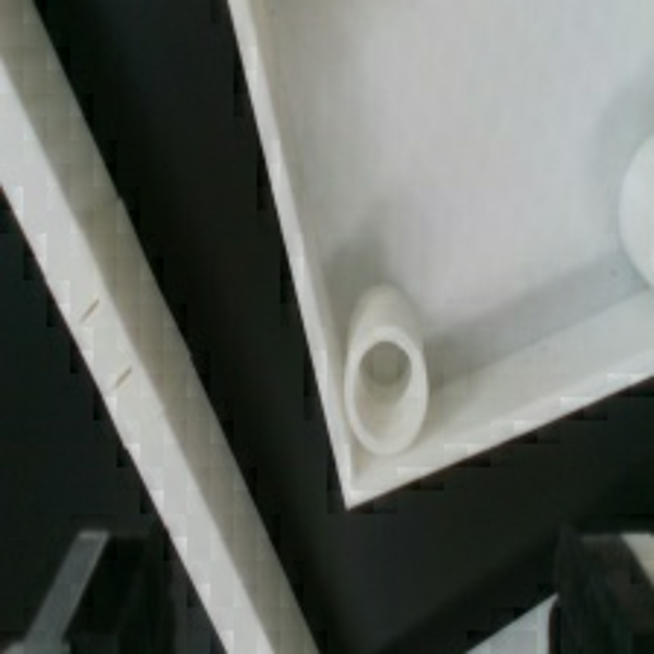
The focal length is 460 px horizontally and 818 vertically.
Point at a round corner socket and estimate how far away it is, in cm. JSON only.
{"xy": [386, 381], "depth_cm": 20.2}
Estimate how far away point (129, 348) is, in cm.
18.6
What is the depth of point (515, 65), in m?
0.173
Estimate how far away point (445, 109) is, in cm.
17.8
